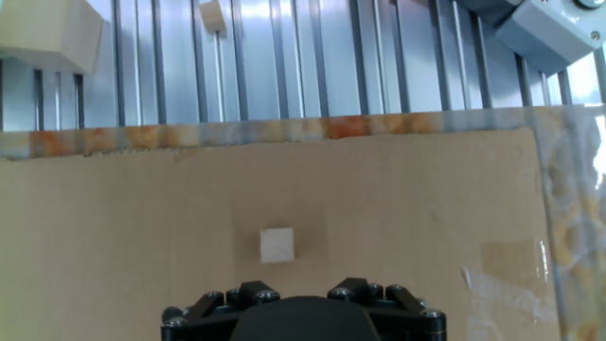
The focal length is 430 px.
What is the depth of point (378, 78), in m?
0.425
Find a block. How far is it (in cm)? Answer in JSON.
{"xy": [276, 237], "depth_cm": 36.7}
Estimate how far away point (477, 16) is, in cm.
43.2
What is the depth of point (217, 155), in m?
0.407
